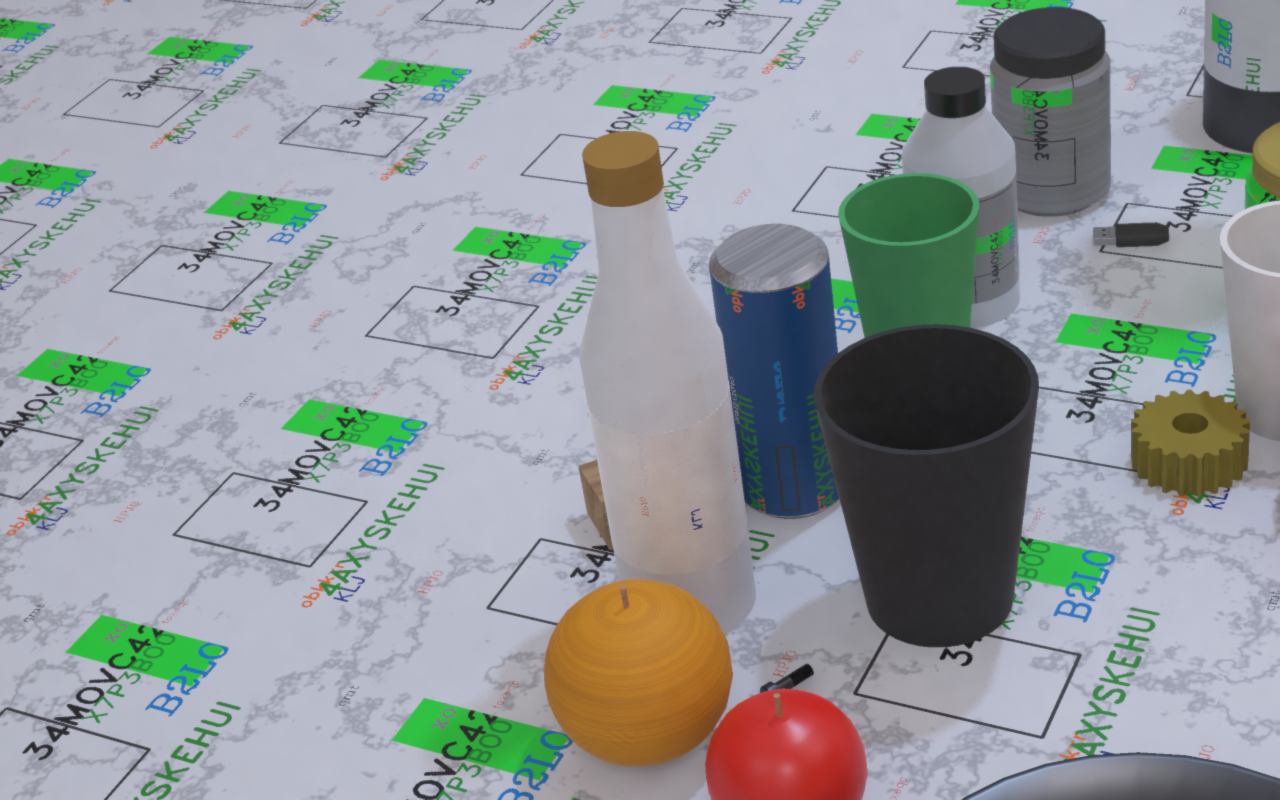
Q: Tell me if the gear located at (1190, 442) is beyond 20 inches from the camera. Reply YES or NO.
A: YES
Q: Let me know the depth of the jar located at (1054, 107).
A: 45.1 inches
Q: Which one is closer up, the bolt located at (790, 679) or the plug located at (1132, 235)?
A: the bolt
